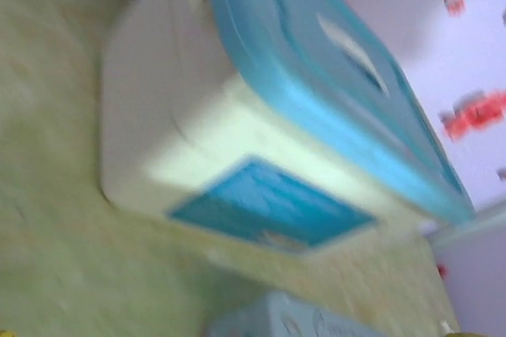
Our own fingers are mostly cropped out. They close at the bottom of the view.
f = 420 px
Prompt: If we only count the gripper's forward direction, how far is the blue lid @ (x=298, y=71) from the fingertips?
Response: Approx. 15.4 cm.

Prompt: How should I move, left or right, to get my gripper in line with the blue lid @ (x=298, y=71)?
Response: Right.

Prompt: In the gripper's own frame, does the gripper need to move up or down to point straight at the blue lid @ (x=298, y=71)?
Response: Up.

